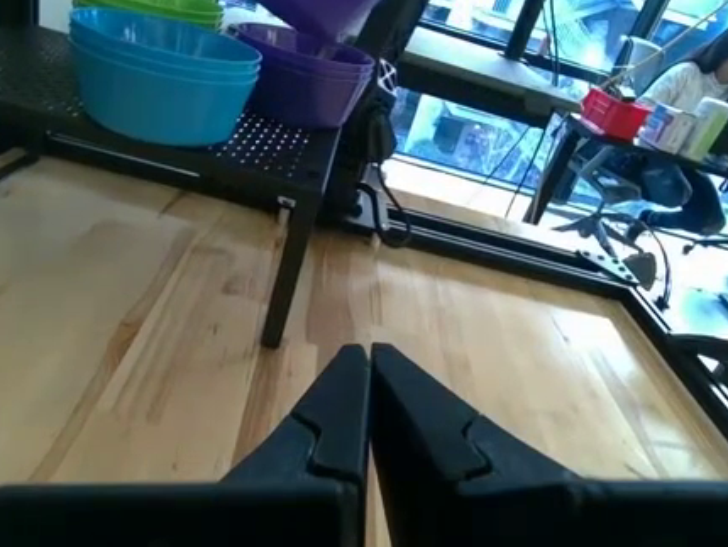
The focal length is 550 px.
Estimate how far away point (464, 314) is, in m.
0.539
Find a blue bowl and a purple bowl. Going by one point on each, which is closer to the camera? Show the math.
Blue bowl: pixel (161, 109), depth ≈ 31.9 cm
Purple bowl: pixel (300, 99), depth ≈ 43.7 cm
Comparison: 31.9 < 43.7
Answer: blue bowl
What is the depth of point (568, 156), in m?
2.450
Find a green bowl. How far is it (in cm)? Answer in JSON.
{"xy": [183, 5], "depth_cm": 44.6}
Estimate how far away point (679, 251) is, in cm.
343.1
